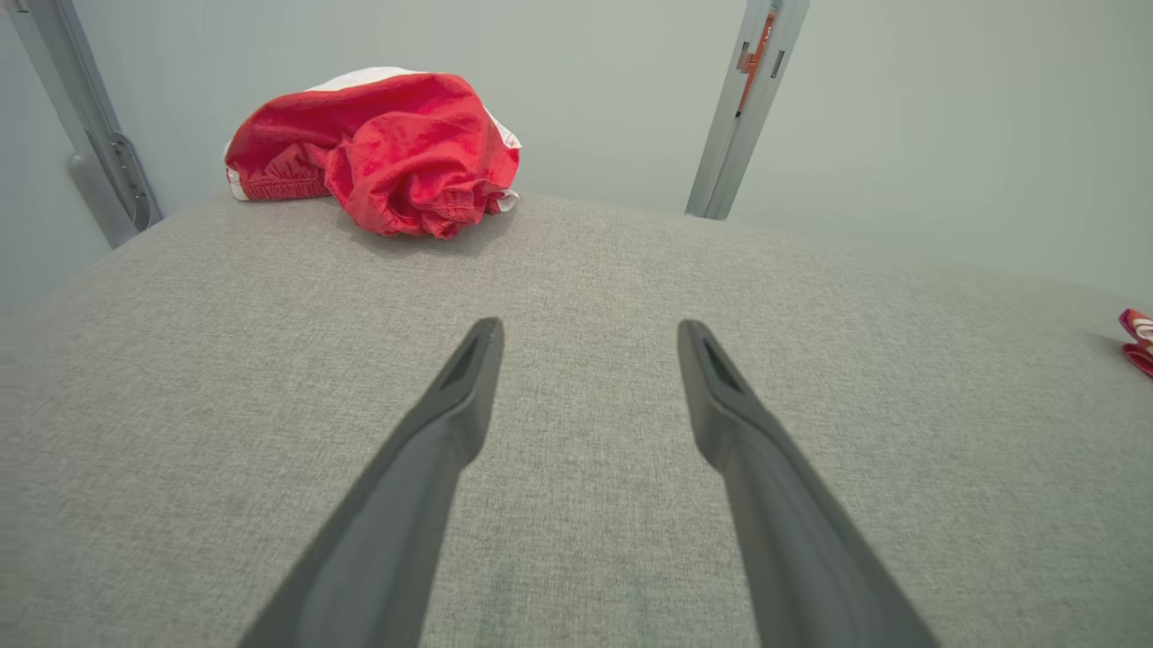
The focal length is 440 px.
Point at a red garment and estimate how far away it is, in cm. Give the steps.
Pixel: (385, 138)
Edge pixels: (232, 140), (517, 159)
Size in the image = √((517 - 232)² + (159 - 140)²) = 286 px
Real size ≈ 21.5 cm
Distance = focal length · real size / size in the image = 440 · 21.5 / 286 = 33.1 cm
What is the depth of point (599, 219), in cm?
39.7
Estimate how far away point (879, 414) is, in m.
0.242
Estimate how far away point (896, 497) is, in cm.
20.4
